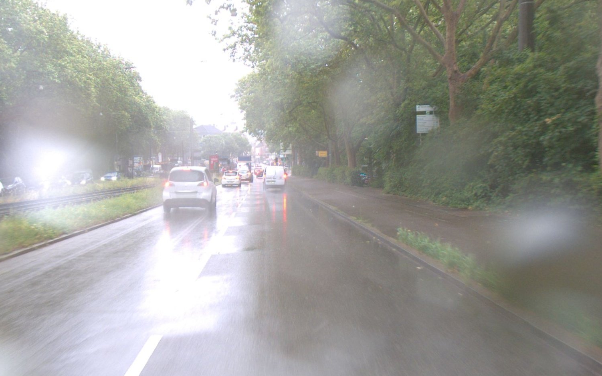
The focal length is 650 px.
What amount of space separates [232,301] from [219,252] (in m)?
4.66

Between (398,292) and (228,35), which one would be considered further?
(228,35)

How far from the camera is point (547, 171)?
17.4 meters

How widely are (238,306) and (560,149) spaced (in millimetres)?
10528

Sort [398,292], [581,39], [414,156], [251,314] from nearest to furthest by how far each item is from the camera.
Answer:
1. [251,314]
2. [398,292]
3. [581,39]
4. [414,156]

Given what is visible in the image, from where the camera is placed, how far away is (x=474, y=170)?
2228 centimetres

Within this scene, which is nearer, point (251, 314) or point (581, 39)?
point (251, 314)

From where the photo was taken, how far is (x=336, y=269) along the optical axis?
10.0 metres

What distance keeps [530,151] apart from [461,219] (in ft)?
7.91

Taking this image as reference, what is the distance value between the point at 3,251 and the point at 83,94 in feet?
176

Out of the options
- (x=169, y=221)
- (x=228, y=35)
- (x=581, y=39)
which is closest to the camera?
(x=581, y=39)

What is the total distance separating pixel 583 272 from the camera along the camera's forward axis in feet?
27.8

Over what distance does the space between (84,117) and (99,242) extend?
51.7 meters

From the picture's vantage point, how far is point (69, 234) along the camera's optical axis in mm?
15157

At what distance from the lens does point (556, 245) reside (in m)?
11.4

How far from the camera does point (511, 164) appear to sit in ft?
62.3

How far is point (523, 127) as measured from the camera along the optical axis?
51.4 feet

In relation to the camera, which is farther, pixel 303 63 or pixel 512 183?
pixel 303 63

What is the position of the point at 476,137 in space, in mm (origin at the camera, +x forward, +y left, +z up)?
(20353, -5517, 1513)

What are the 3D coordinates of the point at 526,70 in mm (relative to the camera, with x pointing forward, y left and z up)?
(16112, -5616, 2787)

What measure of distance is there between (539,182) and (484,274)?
8.52m

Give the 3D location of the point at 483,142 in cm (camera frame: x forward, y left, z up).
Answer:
(2048, -578, 138)

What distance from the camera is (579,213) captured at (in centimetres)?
1469
